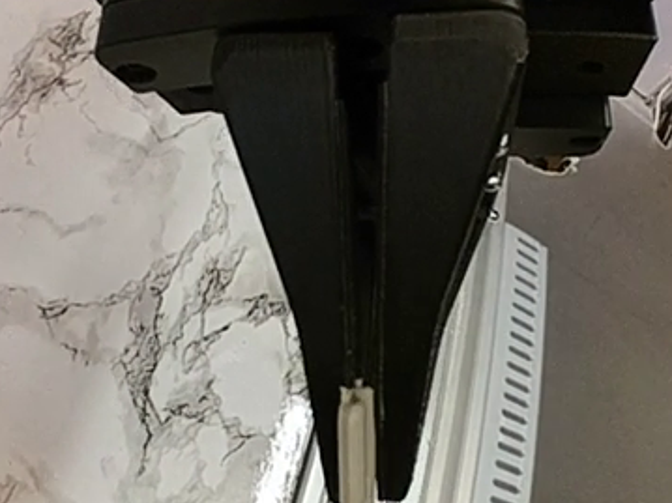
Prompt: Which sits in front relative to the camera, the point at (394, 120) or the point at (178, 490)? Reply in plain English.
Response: Of the point at (394, 120) and the point at (178, 490), the shallower in depth is the point at (394, 120).

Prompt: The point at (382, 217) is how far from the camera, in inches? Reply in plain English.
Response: In this image, the depth of the point at (382, 217) is roughly 3.6 inches.

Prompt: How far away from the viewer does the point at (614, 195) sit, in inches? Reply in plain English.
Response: The point at (614, 195) lies at roughly 20.0 inches from the camera.

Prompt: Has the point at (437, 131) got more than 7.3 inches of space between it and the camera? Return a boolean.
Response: False

